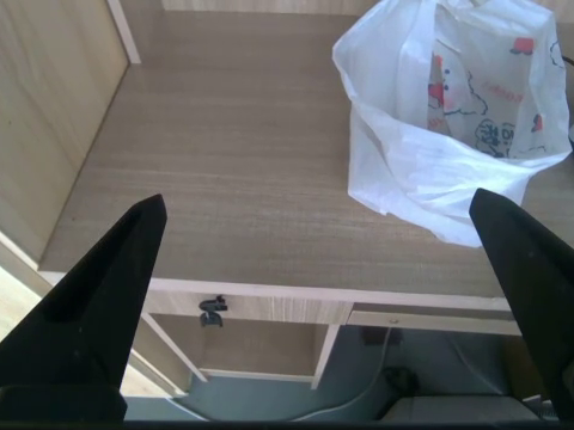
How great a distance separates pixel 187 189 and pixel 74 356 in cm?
35.6

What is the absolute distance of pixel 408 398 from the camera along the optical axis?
93.7 cm

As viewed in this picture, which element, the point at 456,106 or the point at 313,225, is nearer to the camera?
the point at 313,225

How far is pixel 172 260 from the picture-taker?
374 mm

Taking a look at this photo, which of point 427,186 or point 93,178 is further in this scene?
point 93,178

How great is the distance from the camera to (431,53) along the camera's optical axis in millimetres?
501

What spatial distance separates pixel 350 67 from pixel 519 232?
1.292 feet

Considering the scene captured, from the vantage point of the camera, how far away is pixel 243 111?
0.492m

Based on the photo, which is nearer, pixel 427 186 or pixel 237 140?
pixel 427 186

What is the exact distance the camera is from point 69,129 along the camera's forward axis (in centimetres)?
41.3

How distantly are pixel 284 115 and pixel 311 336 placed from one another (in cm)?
58.0

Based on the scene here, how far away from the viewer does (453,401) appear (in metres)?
0.934

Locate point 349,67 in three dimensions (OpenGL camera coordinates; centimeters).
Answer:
(6.9, 16.6, -45.8)

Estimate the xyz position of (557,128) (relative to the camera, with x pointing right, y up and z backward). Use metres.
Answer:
(0.247, 0.079, -0.372)

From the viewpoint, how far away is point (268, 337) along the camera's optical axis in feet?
2.972

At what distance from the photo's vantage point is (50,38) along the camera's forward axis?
0.377m

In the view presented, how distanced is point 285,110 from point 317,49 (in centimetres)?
13.6

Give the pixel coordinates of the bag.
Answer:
(453,114)
